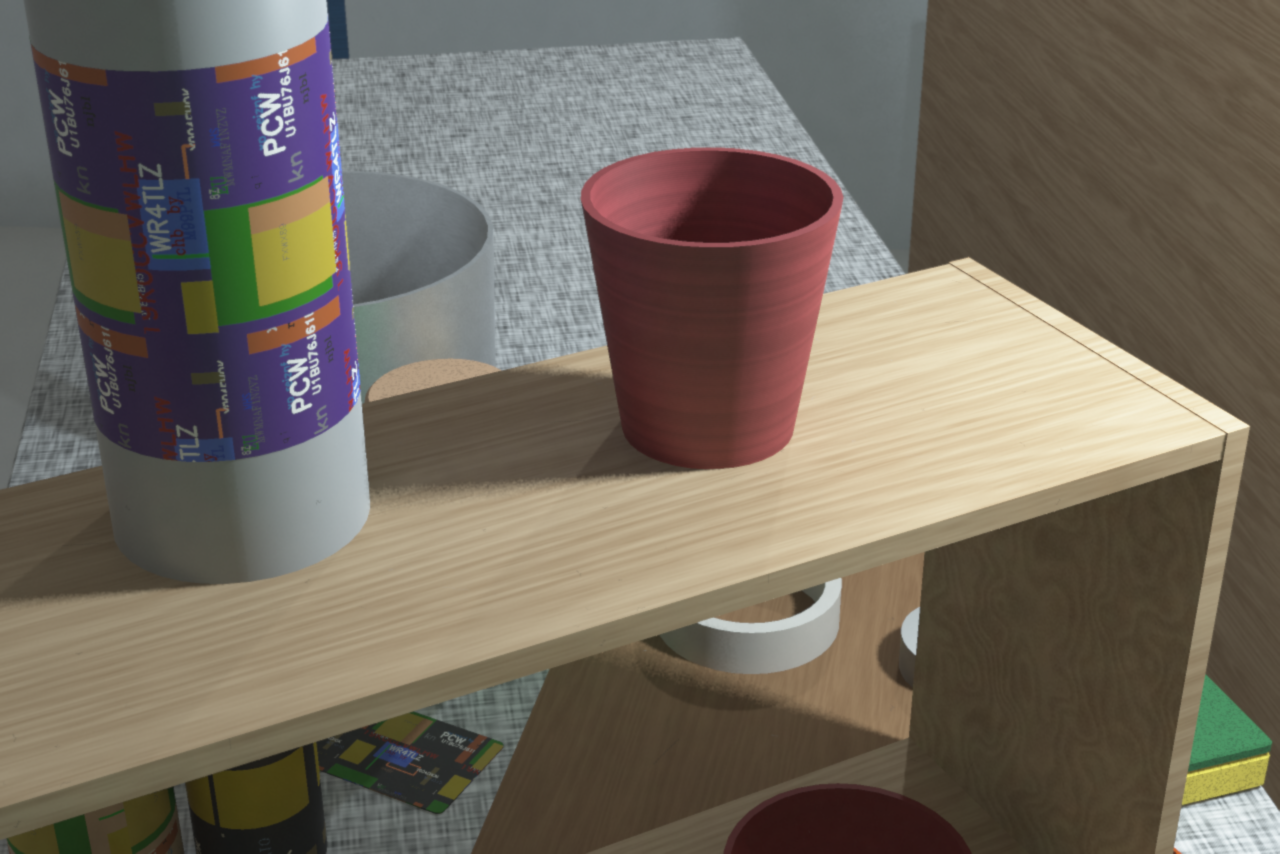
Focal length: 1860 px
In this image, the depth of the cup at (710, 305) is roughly 21.3 inches.
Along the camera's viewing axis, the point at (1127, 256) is 53.6 inches out.
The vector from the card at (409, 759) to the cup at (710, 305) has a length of 14.3 inches.
